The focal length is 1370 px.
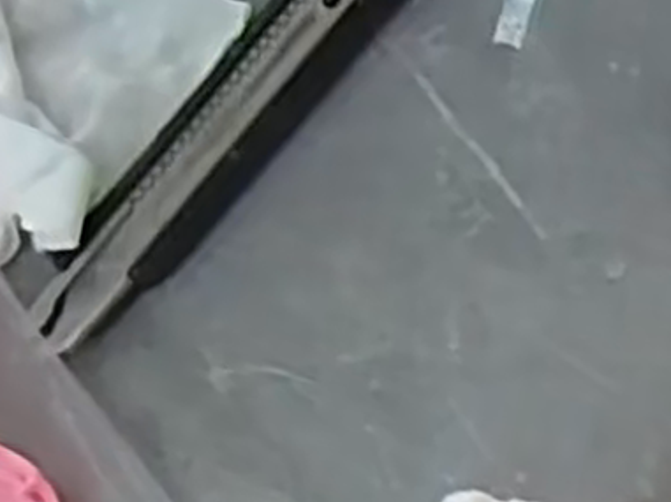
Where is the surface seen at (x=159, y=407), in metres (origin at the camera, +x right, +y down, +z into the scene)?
(-0.027, 0.024, 0.212)

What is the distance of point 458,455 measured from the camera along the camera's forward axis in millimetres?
201

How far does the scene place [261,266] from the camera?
0.219m

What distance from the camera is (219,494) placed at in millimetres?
204

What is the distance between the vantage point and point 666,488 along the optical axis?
0.644ft

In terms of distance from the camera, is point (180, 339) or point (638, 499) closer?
point (638, 499)

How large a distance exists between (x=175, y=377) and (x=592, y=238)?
6.8cm

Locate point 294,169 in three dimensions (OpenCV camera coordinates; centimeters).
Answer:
(-0.7, -1.3, 22.5)

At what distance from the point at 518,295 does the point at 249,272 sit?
0.140 feet

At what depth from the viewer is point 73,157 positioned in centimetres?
21.5

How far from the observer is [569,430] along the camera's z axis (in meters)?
0.201

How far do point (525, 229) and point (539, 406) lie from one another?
0.093 feet

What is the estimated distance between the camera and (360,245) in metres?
0.218

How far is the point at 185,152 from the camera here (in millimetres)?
221

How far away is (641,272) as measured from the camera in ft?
0.687

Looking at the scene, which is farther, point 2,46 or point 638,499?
point 2,46

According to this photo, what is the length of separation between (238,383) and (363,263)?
0.027 metres

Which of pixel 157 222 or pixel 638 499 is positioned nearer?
pixel 638 499

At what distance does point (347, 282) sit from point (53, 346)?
0.154ft

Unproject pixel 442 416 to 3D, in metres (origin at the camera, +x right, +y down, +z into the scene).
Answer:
(0.016, 0.025, 0.204)

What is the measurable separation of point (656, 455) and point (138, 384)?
3.11 inches
